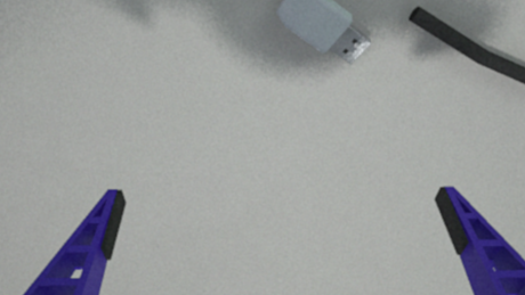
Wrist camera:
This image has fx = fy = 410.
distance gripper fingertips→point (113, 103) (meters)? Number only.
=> 0.114
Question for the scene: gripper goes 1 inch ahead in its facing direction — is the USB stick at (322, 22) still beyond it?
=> yes
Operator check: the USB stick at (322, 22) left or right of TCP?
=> right
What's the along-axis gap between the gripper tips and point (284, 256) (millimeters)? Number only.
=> 56
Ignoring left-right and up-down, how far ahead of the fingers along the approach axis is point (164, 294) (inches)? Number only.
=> 2.5
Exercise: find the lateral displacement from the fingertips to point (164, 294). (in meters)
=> 0.079 left
